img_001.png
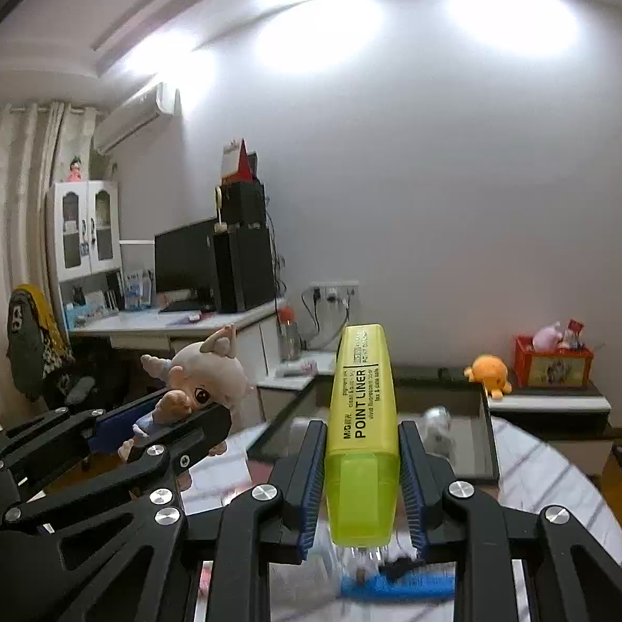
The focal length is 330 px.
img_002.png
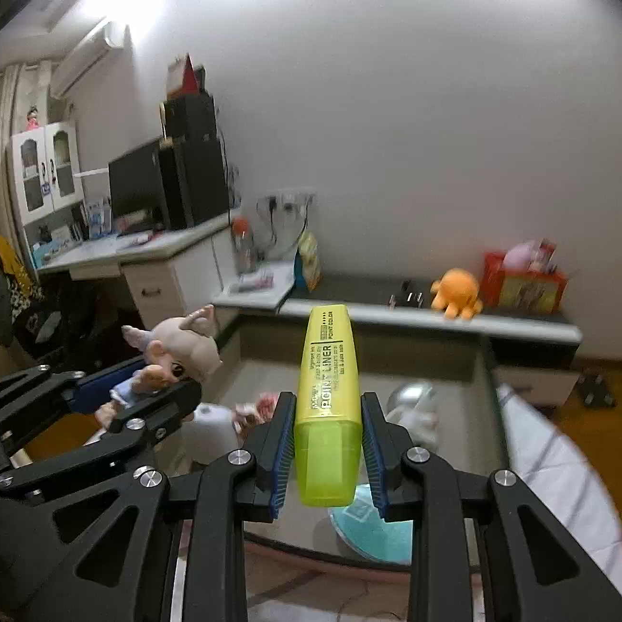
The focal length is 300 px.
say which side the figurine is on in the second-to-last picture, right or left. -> left
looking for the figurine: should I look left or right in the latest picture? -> right
